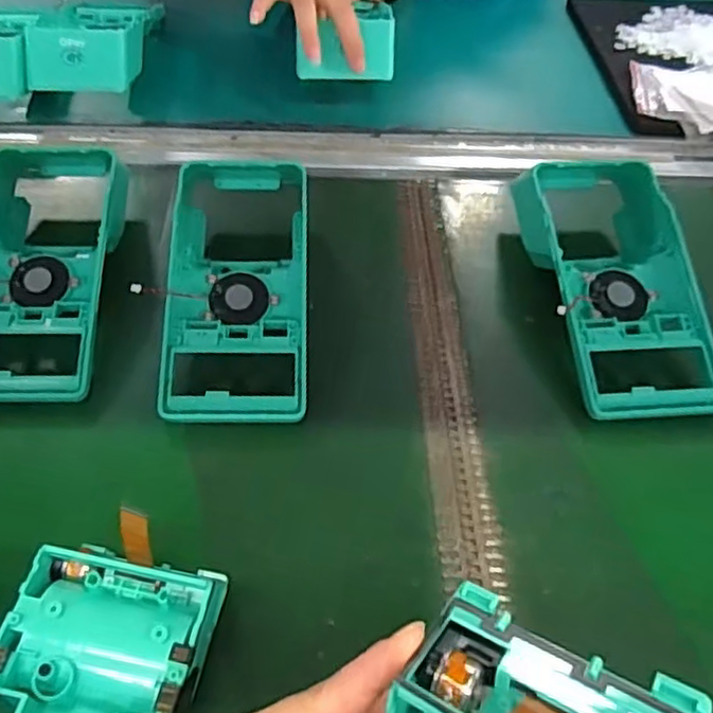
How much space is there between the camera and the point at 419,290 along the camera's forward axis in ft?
1.449

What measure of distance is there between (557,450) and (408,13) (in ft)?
1.787

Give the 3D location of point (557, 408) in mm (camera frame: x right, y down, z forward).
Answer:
(112, 29, 394)

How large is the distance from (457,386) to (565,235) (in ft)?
0.554

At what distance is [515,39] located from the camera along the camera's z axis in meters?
0.766

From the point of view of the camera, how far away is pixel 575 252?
48.3 cm

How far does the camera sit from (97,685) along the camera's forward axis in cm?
25.5

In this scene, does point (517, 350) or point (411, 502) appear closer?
point (411, 502)

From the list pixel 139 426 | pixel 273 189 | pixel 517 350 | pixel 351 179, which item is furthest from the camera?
pixel 351 179

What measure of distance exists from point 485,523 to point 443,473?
0.107 ft

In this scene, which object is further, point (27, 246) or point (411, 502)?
point (27, 246)

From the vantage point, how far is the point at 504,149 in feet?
1.770

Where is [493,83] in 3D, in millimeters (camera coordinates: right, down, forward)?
(152, -310, 778)

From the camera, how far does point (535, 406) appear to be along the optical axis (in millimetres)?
393

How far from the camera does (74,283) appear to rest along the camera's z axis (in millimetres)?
402

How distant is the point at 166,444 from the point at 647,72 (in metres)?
0.501

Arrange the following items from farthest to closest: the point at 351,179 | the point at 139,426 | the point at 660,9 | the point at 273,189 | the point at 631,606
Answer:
the point at 660,9 → the point at 351,179 → the point at 273,189 → the point at 139,426 → the point at 631,606

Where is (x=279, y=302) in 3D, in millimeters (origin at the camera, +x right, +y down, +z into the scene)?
(-47, -33, 404)

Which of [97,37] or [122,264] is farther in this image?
[97,37]

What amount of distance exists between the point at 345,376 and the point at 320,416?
3.2 centimetres

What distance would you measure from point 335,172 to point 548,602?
1.114 ft

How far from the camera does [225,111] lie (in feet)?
1.804

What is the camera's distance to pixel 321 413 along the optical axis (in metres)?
0.379
